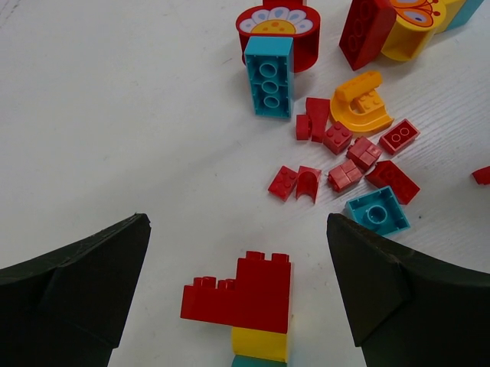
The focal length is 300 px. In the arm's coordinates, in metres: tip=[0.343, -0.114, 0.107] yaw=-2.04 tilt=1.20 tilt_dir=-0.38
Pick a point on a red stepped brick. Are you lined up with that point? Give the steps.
Red stepped brick: at (346, 175)
Spot straight below the gripper: (267, 242)
Error right in the picture ~ 0.063 m
Error up in the picture ~ 0.046 m
Picture right, in the arm's axes = (cos(yaw), sin(yaw)) = (cos(-2.04), sin(-2.04)) = (-0.452, -0.892)
Picture up, in the arm's axes = (-sin(yaw), cos(yaw)) = (0.892, -0.452)
Move = error right * picture right + error up * picture up = 0.063 * (-0.452, -0.892) + 0.046 * (0.892, -0.452) = (0.013, -0.077) m
New position = tip + move = (0.343, -0.114) + (0.013, -0.077) = (0.356, -0.191) m
Distance to move = sqrt(0.013**2 + (-0.077)**2) = 0.078 m
Lined up (within 0.02 m)? 0.078 >= 0.02, so no
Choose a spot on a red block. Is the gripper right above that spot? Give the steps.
Red block: at (371, 18)
Spot straight below the gripper: (267, 242)
Error right in the picture ~ 0.088 m
Error up in the picture ~ 0.147 m
Picture right, in the arm's axes = (cos(yaw), sin(yaw)) = (cos(-2.04), sin(-2.04)) = (-0.452, -0.892)
Picture up, in the arm's axes = (-sin(yaw), cos(yaw)) = (0.892, -0.452)
Move = error right * picture right + error up * picture up = 0.088 * (-0.452, -0.892) + 0.147 * (0.892, -0.452) = (0.091, -0.145) m
New position = tip + move = (0.343, -0.114) + (0.091, -0.145) = (0.434, -0.259) m
Distance to move = sqrt(0.091**2 + (-0.145)**2) = 0.171 m
Lined up (within 0.02 m)? 0.171 >= 0.02, so no
